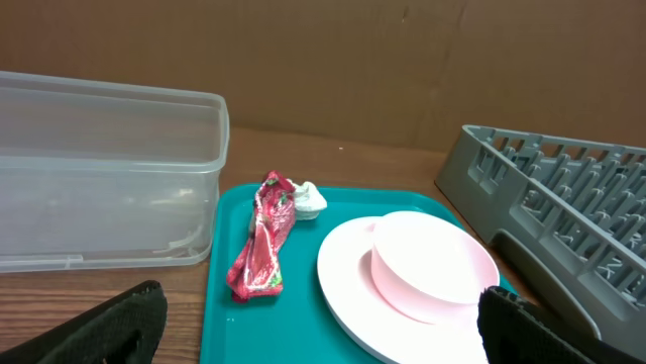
**i need the depth for the spot at pixel 174,321
Tell me briefly.**
Looks like 25.8 cm.

**Is the gap between the camera and the spot at pixel 288,347 smaller than 50 cm?**
Yes.

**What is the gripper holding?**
The gripper isn't holding anything.

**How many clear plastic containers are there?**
Just one

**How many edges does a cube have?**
Twelve edges

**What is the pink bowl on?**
A pale pink plate

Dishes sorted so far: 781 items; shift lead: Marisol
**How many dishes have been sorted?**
So far, 781 items have been sorted.

